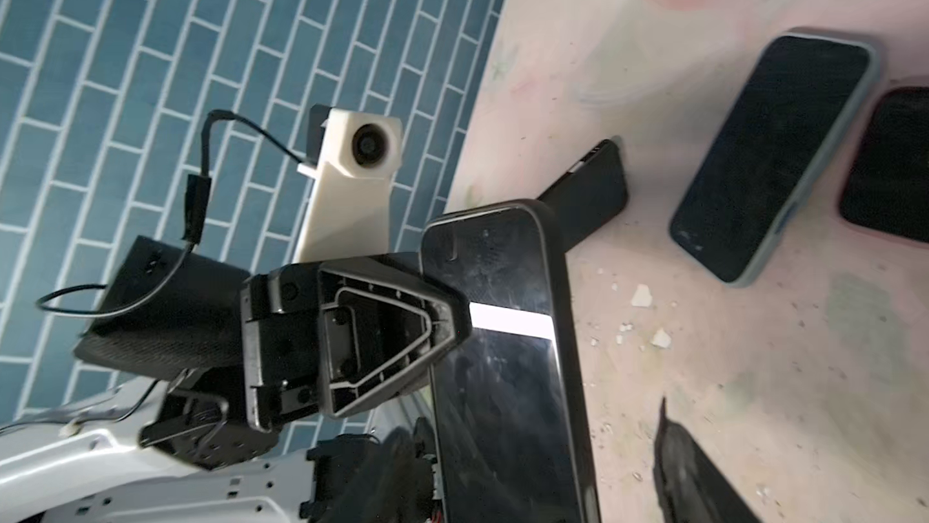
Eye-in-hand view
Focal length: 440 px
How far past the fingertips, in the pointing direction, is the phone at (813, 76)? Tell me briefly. That'd be 0.200 meters.
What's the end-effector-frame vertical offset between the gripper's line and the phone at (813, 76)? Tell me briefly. 0.031 meters up.
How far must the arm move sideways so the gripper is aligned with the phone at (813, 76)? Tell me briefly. 0.173 meters right, more or less.
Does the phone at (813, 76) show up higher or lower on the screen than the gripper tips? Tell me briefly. In the picture, the phone at (813, 76) appears higher than the gripper tips.
